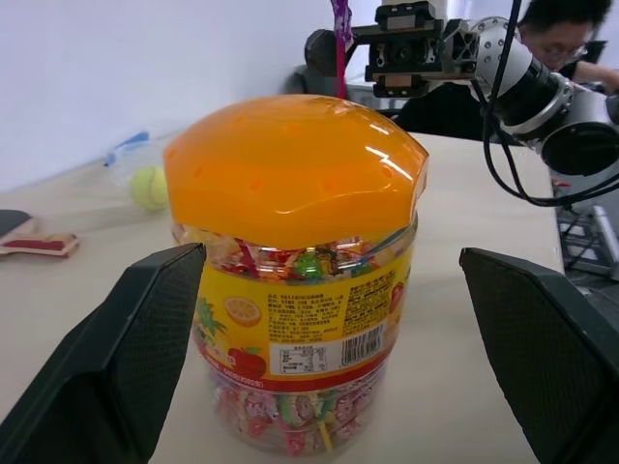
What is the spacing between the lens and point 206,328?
0.573 ft

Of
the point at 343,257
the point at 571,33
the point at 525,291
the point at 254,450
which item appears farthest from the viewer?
the point at 571,33

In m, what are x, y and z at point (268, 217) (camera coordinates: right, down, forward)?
(-0.014, -0.005, 0.132)

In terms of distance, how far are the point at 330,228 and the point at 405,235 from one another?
0.140 ft

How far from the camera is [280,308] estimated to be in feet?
0.491

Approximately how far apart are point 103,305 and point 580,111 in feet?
1.257

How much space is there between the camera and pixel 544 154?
13.54 inches

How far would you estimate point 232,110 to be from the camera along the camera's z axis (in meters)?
0.173

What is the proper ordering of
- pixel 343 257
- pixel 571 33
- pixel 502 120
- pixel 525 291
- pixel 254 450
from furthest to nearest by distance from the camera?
pixel 571 33 > pixel 502 120 > pixel 254 450 > pixel 343 257 > pixel 525 291

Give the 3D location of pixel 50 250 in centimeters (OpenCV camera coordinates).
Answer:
(-29.3, 2.0, 42.6)

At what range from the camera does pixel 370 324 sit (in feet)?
0.557

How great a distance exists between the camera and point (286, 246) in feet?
0.446

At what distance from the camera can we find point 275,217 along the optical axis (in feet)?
0.433

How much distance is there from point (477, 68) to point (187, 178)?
26.2 centimetres

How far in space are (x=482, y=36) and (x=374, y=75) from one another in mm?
89

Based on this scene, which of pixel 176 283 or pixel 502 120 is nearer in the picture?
pixel 176 283

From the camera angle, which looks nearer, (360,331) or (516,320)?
(516,320)

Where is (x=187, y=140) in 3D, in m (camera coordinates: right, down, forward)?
(-0.051, -0.039, 0.160)

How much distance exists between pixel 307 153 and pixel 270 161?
0.014 m

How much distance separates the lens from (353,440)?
0.255m

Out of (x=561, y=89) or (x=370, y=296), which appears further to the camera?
(x=561, y=89)

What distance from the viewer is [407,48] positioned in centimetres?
27.7

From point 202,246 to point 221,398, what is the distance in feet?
0.449
